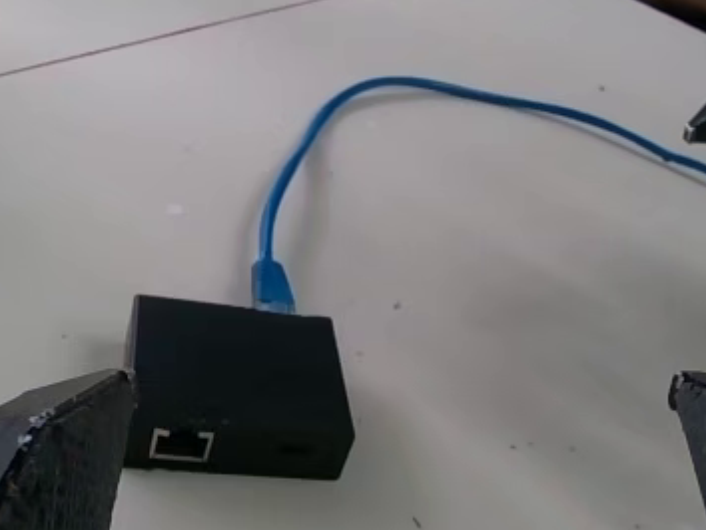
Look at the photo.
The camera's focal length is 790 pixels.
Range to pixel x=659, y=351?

About 27.2 centimetres

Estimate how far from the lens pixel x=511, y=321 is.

About 26.1 centimetres

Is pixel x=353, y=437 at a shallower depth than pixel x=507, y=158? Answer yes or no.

Yes

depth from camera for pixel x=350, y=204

About 29.0 centimetres

